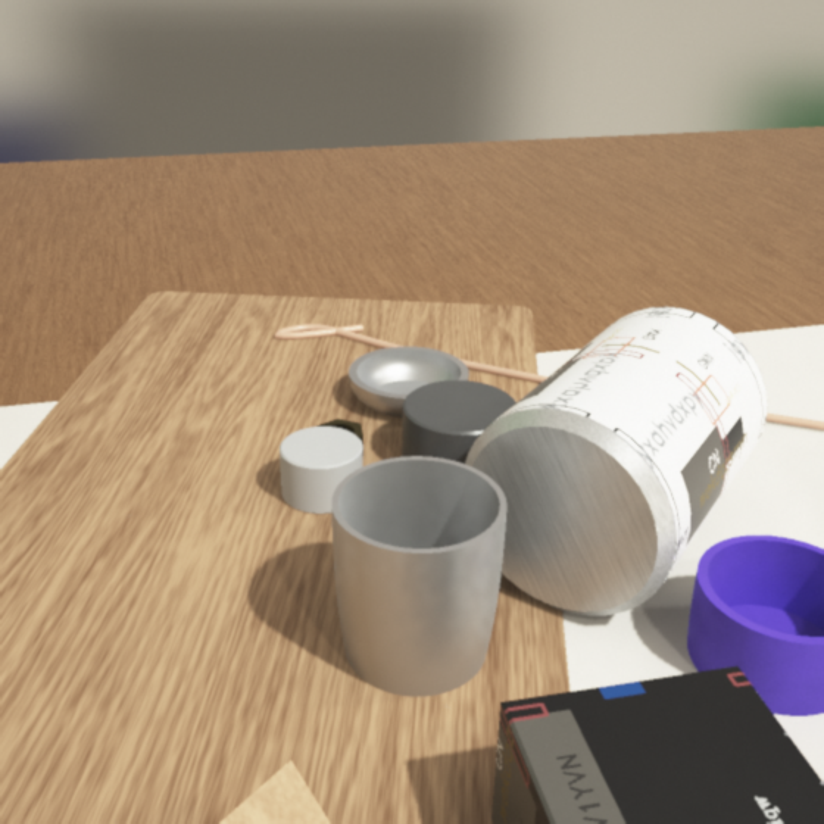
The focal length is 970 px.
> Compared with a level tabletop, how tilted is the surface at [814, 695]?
87 deg
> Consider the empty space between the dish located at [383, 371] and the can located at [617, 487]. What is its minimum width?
0.060 m
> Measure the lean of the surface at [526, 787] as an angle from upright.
0 deg
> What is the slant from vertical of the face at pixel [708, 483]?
12 deg
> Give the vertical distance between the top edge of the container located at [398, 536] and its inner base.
0.046 m
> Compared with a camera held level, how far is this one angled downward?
28 deg
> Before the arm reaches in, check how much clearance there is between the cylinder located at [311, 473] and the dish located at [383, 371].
0.044 m
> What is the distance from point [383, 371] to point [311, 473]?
0.118 m
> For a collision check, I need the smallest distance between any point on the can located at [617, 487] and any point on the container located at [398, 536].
0.012 m
